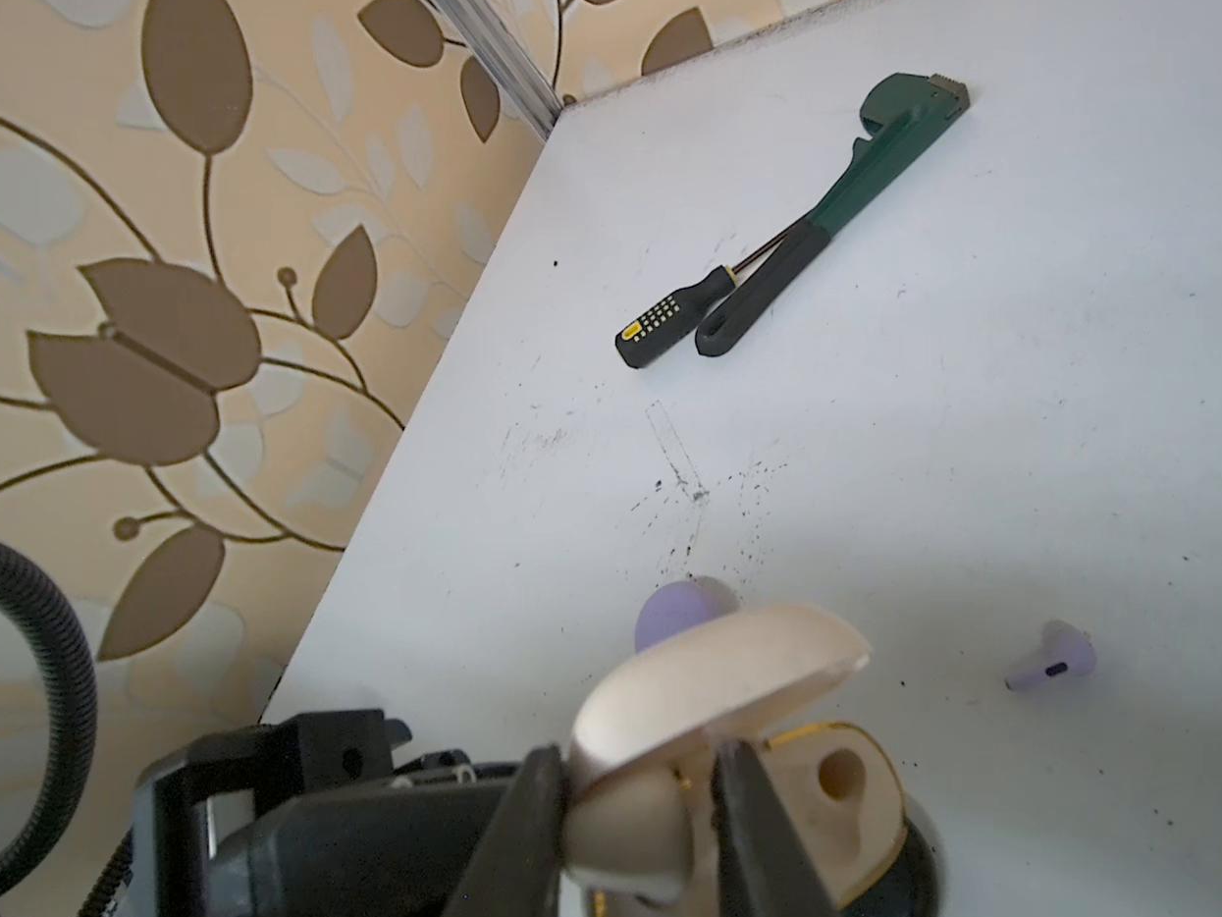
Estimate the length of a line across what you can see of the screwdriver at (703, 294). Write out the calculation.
Physical size: about 13.8 cm
Opposite edges: (622, 356), (788, 230)
Size in the image = sqrt((788 - 622)^2 + (356 - 230)^2) = 208 px
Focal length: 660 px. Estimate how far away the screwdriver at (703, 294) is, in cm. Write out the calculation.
Distance from the camera = focal length * physical size / size in the image = 660 * 13.8 / 208 = 43.8 cm
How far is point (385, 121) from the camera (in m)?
0.682
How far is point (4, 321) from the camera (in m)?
0.457
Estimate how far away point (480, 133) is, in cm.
77.6
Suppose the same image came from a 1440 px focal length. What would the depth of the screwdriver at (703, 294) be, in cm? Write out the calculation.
Distance from the camera = focal length * physical size / size in the image = 1440 * 13.8 / 208 = 95.5 cm
